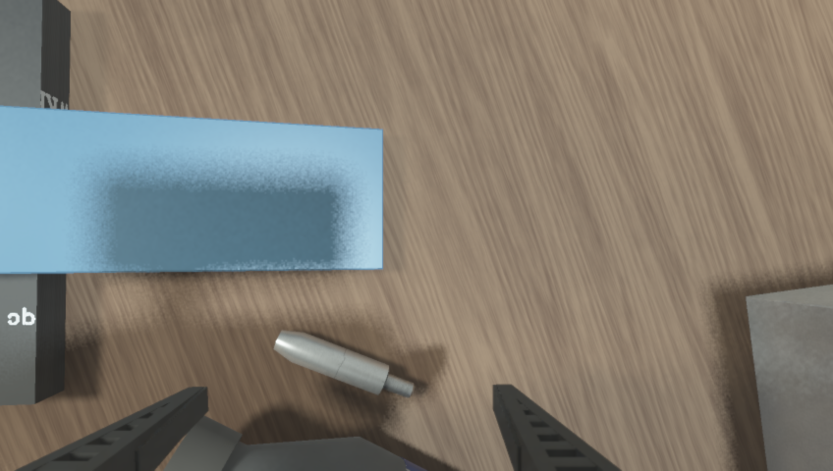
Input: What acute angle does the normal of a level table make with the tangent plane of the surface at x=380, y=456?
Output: 4 degrees
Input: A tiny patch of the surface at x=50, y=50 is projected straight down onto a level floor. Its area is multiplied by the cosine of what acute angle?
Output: 90 degrees
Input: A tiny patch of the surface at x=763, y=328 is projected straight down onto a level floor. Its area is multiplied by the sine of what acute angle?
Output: 0 degrees
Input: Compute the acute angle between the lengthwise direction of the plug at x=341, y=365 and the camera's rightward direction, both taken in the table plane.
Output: 22 degrees
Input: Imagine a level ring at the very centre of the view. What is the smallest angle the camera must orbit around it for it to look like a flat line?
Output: 83 degrees
